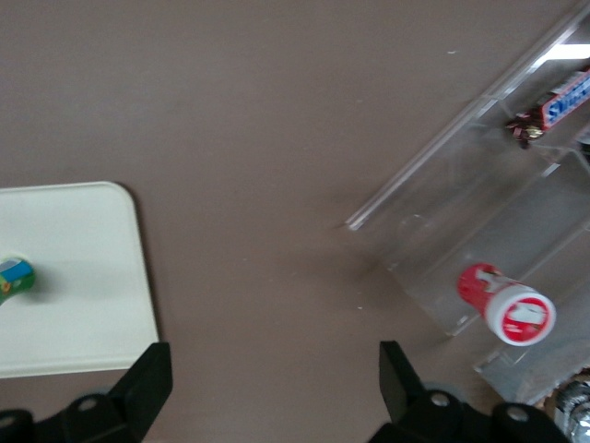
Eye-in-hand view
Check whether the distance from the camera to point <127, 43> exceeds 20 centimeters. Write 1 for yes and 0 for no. 1
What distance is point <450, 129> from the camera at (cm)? approx. 44.6 centimeters
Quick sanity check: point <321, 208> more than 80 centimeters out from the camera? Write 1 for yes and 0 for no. 0
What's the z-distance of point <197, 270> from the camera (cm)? approx. 48.2 centimeters
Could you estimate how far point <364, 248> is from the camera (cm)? approx. 48.0 centimeters
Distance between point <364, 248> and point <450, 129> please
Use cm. approx. 18.7 centimeters
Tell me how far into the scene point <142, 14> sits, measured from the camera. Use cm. approx. 41.0 centimeters
